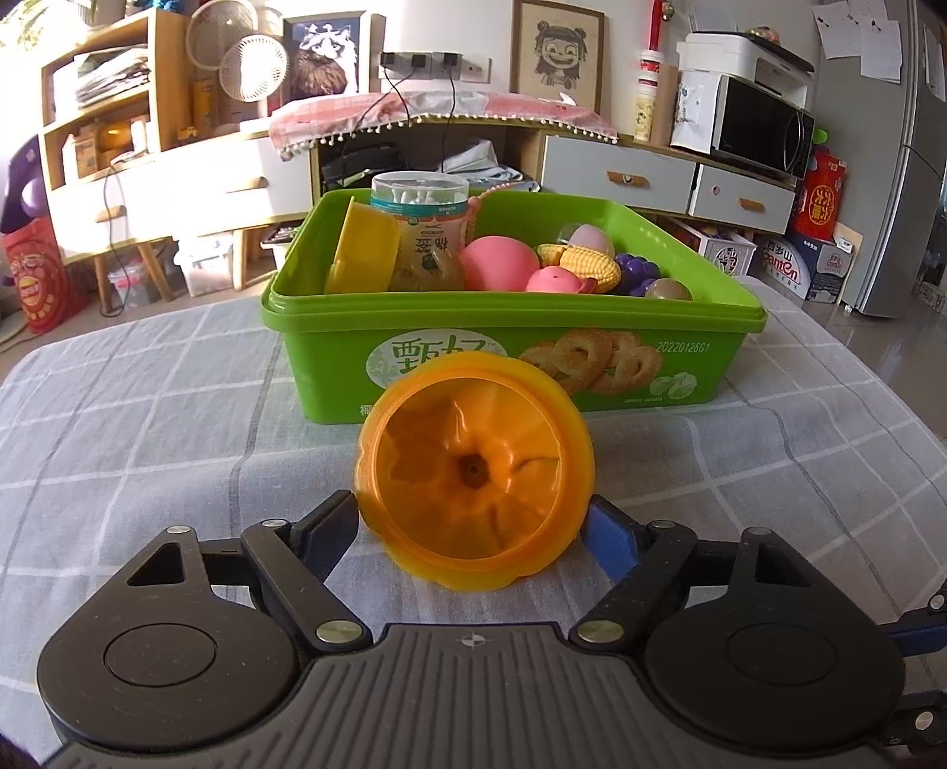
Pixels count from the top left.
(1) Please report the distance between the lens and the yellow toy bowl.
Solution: 14.9 centimeters
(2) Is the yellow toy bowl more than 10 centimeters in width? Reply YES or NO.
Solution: NO
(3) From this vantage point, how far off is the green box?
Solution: 17.2 centimeters
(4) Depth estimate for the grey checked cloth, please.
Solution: 19.1 centimeters
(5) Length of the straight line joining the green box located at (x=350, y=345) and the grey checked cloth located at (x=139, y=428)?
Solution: 13.8 centimeters
